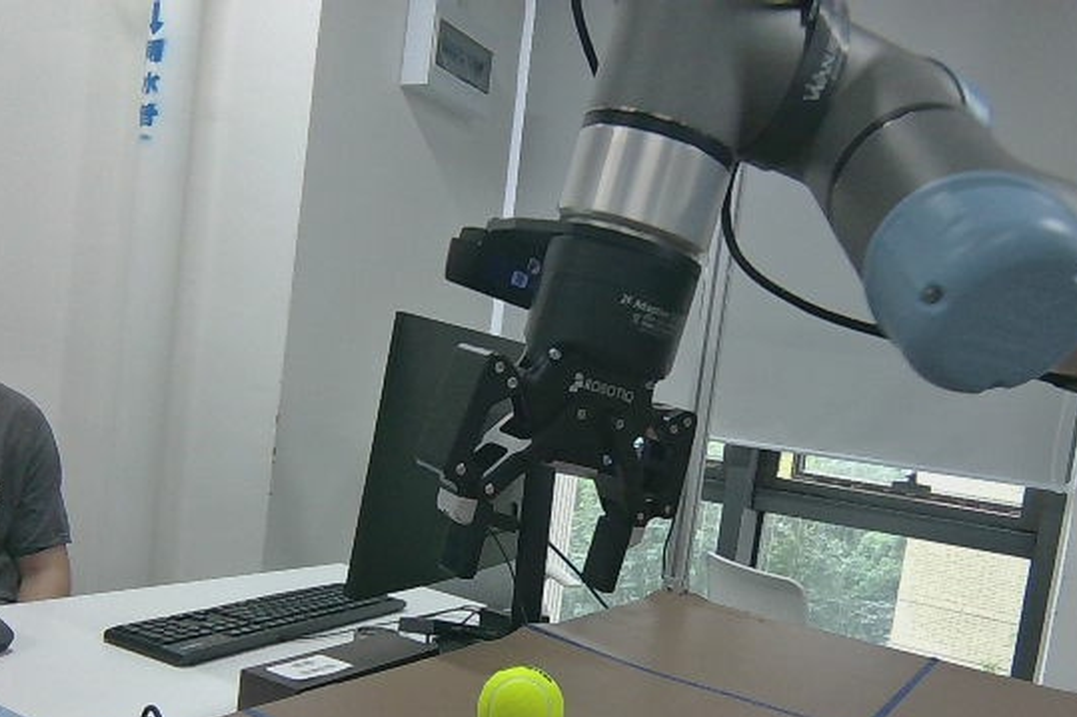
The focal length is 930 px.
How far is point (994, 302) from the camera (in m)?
0.352
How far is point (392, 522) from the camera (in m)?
1.034
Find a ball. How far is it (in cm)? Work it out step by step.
Location: (522, 700)
Edges: (478, 709), (562, 709)
Apparent size = 562 − 478 = 84 px
Physical size ≈ 6.6 cm
Distance = focal length × physical size ÷ apparent size = 930 × 6.6 ÷ 84 = 73.1 cm
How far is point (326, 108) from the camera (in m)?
2.192
